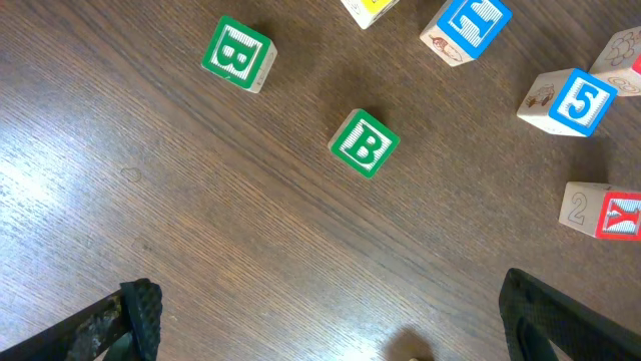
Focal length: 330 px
**Question:** Which horizontal and vertical shift centers the end effector on the pale block at [568, 99]?
**Answer:** Move 141 mm to the right and 33 mm up.

**Question:** If the end effector travels 53 mm straight along where it's pointed, does it stop short of the pale block at [568, 99]? Write 1 for yes and 0 for no.
**Answer:** 1

